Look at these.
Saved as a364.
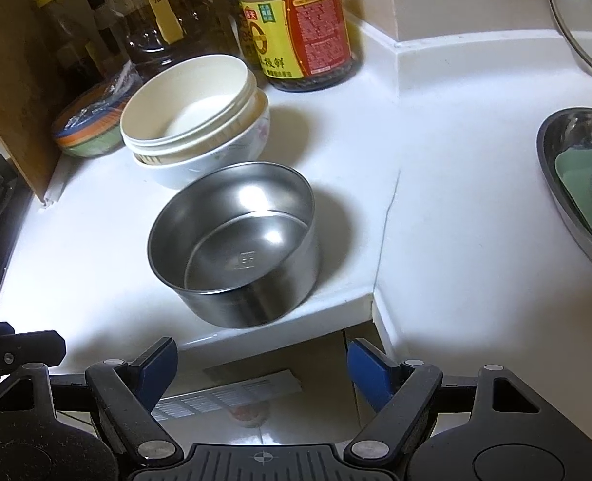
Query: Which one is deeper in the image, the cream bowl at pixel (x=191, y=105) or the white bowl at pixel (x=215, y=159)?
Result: The cream bowl.
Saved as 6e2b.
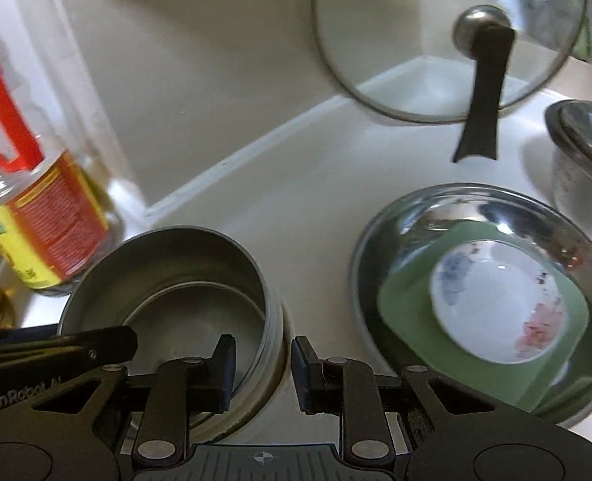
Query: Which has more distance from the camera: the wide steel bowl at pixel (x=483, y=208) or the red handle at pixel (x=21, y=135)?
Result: The wide steel bowl.
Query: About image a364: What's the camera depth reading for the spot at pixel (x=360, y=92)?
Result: 37.9 centimetres.
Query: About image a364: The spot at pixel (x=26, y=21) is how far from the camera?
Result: 35.1 centimetres.
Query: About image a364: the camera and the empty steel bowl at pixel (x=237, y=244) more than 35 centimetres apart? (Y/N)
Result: N.
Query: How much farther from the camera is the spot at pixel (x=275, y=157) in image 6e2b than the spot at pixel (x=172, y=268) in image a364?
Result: 10.0 centimetres.
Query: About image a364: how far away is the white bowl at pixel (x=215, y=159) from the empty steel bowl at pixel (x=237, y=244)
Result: 6.6 centimetres.
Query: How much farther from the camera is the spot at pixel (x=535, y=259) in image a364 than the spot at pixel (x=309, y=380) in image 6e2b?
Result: 11.8 centimetres.
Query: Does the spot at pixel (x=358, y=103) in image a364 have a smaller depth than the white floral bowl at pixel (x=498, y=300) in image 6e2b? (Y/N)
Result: N.
